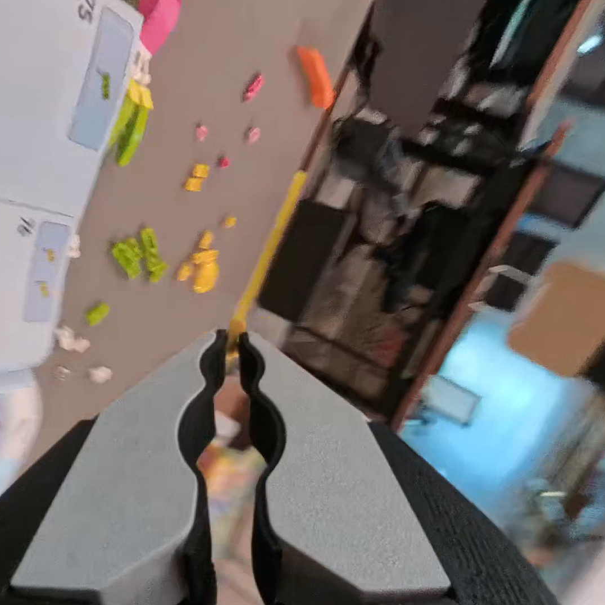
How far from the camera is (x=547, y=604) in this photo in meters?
0.06

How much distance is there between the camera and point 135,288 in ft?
1.05

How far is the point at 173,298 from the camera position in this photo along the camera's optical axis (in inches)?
14.52

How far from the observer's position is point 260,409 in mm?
101

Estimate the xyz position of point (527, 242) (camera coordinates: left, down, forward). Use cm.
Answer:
(-108.4, -25.9, 255.4)

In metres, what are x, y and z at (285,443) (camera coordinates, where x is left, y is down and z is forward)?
(0.004, 0.029, 0.088)

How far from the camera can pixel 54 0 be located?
7.18 inches

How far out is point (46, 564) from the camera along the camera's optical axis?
0.186 ft

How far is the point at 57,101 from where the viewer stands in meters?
0.20

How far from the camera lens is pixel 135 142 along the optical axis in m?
0.25

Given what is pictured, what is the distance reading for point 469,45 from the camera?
226.4 centimetres

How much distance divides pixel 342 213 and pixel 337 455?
43.8cm

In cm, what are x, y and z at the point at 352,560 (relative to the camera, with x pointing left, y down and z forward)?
(-0.7, 3.9, 6.4)
